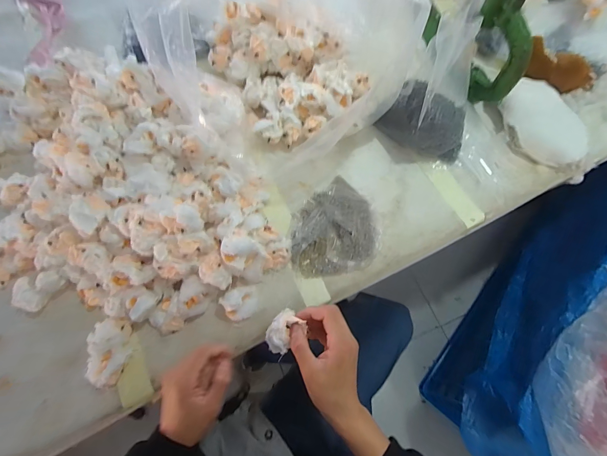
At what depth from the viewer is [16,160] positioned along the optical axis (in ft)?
2.057

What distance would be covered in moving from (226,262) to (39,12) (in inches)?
29.08

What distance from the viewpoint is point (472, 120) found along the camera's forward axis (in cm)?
62.5

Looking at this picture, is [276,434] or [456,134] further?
[456,134]

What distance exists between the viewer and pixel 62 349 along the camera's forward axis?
49.5 cm

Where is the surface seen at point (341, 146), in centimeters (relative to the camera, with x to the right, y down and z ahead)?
(7.6, -16.4, 64.3)

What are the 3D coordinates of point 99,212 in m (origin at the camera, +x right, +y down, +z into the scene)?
(-0.305, -0.022, 0.477)

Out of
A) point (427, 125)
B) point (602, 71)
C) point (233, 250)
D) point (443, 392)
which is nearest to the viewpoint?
point (233, 250)

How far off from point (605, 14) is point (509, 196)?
43.6 centimetres

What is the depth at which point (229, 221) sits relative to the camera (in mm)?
510

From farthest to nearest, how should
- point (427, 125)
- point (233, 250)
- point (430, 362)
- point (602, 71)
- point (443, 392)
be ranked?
point (430, 362), point (443, 392), point (602, 71), point (427, 125), point (233, 250)

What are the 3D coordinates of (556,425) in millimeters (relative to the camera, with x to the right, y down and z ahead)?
(468, 366, 592)

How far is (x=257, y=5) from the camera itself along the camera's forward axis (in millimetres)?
638

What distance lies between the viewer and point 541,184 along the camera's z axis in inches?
23.79

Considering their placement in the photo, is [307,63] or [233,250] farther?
[307,63]

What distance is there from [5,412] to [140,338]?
0.196 metres

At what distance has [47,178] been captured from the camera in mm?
545

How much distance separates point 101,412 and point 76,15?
909mm

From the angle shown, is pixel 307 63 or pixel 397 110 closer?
pixel 397 110

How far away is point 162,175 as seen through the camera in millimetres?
532

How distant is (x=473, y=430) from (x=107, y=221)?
870 mm

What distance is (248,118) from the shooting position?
61.4cm

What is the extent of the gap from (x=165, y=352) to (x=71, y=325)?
159 mm
